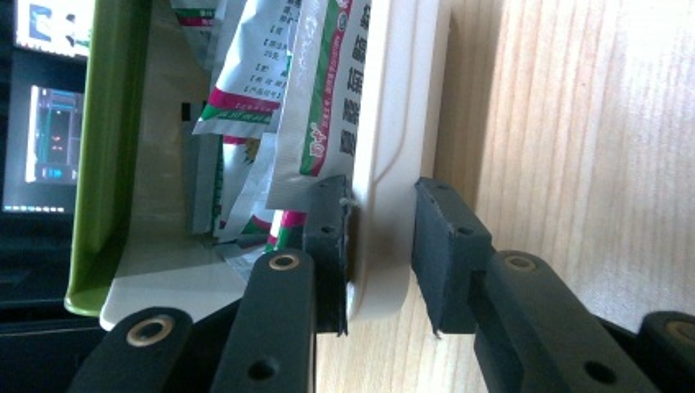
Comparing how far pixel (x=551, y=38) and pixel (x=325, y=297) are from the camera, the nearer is pixel (x=325, y=297).
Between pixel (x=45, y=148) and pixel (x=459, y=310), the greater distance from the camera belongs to pixel (x=45, y=148).
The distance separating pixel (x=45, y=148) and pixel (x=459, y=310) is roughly 163.7 centimeters.
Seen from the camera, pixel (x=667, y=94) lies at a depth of 8.8 centimeters.
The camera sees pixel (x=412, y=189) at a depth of 9.8 centimeters.
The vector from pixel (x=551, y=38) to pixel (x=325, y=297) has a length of 10.9 centimeters.
